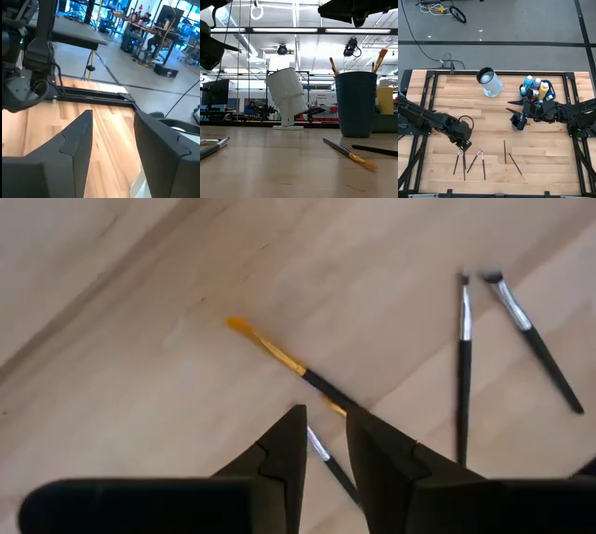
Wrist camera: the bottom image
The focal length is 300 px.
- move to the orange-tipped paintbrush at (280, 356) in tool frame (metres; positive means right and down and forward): [-0.020, -0.011, 0.044]
